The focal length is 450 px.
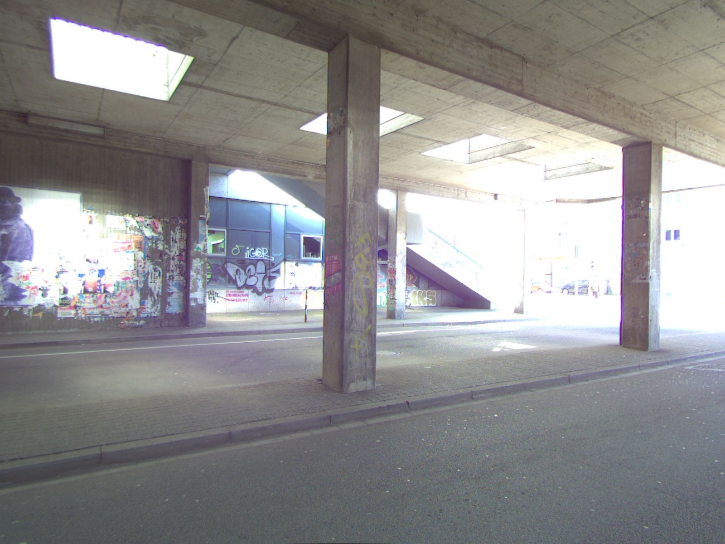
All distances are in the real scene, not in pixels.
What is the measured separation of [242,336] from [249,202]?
24.4ft

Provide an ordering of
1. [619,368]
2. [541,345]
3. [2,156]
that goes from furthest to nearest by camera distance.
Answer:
[2,156] > [541,345] > [619,368]

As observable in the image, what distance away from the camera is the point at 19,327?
10073mm

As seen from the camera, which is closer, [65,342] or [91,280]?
[65,342]

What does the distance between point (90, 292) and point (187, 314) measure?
2.37 meters

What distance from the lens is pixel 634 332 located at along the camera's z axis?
366 inches

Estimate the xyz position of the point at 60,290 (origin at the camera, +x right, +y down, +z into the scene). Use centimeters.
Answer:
(-732, 43, 1051)

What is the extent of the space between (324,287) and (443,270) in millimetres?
14974

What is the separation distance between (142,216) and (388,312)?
28.2 ft

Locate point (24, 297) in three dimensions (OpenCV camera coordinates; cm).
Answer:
(-793, 57, 1011)

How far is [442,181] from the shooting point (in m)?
17.2

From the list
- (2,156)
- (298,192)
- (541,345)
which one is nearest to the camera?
(541,345)

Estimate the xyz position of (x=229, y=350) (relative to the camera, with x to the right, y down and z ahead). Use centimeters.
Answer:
(-258, 146, 851)

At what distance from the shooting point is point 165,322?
38.8 ft

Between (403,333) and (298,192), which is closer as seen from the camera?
(403,333)

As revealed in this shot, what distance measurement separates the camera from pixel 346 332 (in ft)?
17.3

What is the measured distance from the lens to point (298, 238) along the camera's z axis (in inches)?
703

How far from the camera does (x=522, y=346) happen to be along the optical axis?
956 cm

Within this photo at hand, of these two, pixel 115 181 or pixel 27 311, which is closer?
pixel 27 311

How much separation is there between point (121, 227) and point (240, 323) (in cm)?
395

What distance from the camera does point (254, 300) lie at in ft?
55.5

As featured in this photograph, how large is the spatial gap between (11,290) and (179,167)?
4.89 m

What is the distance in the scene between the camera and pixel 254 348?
874 centimetres
